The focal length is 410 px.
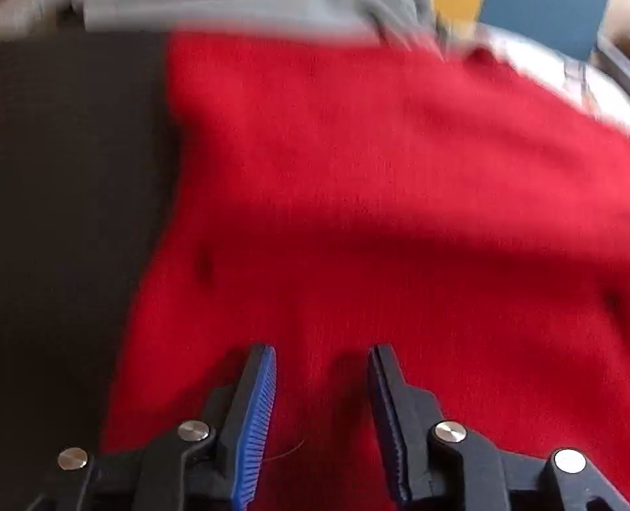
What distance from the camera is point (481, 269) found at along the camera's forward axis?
0.149 m

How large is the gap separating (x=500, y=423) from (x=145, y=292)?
0.128m

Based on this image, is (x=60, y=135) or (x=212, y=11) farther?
(x=212, y=11)

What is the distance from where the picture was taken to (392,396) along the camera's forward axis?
0.094 m

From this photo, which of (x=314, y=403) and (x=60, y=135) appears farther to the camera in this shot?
(x=60, y=135)

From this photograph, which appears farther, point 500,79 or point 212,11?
point 212,11

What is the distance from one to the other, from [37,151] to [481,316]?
0.238 m

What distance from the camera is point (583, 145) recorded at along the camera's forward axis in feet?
0.777

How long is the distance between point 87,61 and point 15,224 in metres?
0.167

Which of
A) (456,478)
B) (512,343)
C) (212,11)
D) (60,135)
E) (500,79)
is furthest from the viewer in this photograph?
(212,11)

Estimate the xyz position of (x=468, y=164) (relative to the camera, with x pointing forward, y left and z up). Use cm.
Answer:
(18.4, -7.5, 4.4)

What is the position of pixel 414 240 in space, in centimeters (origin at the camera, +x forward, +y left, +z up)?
(14.9, -3.7, 0.6)

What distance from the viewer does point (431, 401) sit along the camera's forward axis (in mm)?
92

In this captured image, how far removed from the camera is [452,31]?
69.8cm

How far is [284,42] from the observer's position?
0.742ft

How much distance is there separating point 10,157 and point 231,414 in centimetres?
20.3

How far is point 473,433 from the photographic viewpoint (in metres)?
0.077

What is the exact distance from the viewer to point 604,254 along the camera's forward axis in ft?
0.522

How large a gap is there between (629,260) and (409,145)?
0.130 meters

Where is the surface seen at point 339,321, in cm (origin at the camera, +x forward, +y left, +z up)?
(13.3, -0.8, -2.2)

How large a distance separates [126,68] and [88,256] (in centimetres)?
16.9

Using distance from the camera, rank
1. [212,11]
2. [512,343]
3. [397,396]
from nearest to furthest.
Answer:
[397,396]
[512,343]
[212,11]

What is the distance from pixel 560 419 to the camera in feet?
0.395
